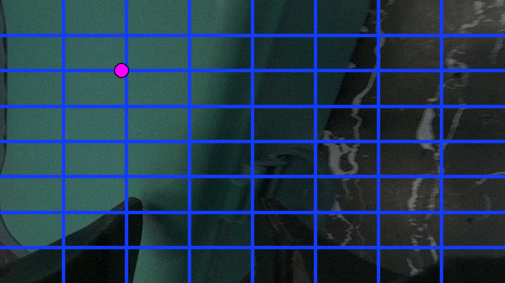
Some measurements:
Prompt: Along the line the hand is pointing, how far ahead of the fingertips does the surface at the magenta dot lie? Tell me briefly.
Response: Approximately 37 millimetres.

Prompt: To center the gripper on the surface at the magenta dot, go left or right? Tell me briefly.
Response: The surface at the magenta dot? left.

